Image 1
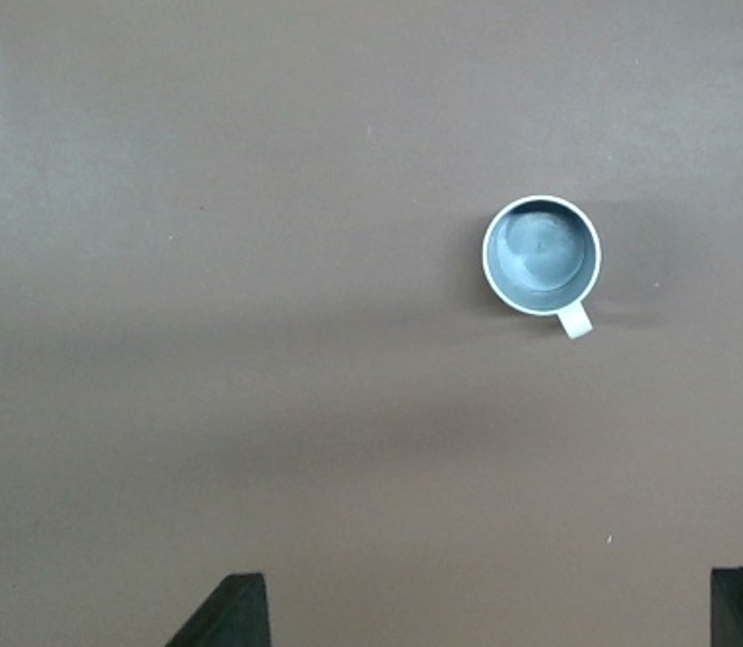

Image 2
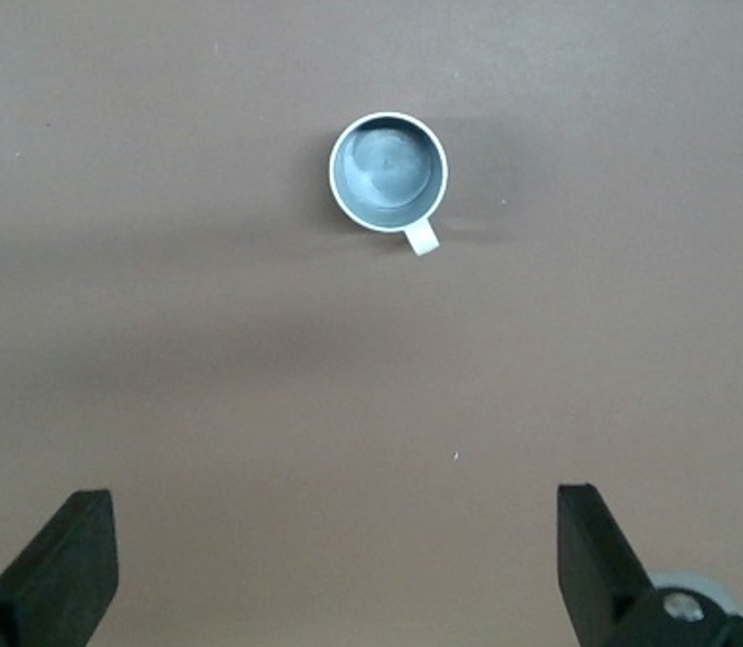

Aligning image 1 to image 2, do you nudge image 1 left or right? left
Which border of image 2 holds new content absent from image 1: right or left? right
